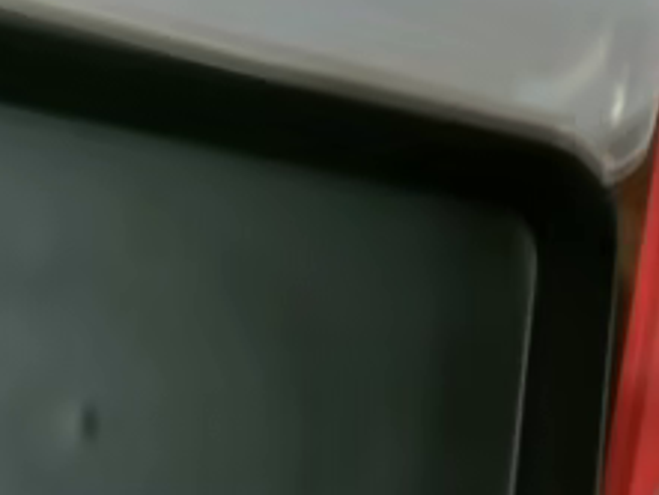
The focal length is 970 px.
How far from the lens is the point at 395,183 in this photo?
0.971ft

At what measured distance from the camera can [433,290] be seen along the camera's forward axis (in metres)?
0.290

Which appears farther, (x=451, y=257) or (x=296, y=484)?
(x=451, y=257)

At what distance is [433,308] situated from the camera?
0.946ft

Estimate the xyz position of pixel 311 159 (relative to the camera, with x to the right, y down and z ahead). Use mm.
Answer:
(-4, -25, 292)

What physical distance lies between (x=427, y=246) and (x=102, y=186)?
0.094 metres

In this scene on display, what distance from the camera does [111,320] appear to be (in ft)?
0.898

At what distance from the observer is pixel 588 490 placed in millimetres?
249

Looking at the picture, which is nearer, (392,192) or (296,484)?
(296,484)

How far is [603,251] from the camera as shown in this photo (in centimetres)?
26.5

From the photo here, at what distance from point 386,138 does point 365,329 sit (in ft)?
0.180

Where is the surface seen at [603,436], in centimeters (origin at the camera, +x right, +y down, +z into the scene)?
(7.3, 5.0, 24.7)

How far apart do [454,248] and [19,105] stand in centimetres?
12.9

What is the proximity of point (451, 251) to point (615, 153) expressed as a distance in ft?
0.210

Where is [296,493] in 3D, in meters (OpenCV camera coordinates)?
(-0.009, 0.069, 0.267)

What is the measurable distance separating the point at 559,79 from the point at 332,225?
0.080 metres

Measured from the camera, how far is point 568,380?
0.889 feet

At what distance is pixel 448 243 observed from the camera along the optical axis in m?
0.295

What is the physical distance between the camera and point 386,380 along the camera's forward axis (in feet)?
0.919

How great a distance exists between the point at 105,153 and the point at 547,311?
13.6cm
